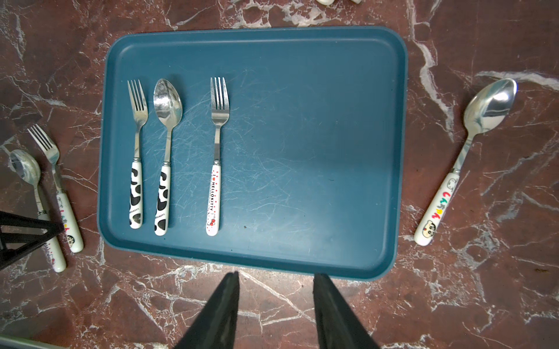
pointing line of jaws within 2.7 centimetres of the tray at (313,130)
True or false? false
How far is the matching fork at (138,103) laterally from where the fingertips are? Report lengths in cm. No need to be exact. left by 19 centimetres
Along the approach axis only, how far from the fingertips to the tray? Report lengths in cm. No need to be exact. 17 centimetres
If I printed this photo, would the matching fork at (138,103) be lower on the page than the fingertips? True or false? false
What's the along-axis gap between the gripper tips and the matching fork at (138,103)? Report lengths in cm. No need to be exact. 21 centimetres
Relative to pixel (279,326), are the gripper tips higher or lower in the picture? higher
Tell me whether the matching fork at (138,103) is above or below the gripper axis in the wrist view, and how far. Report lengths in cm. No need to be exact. up by 5 centimetres
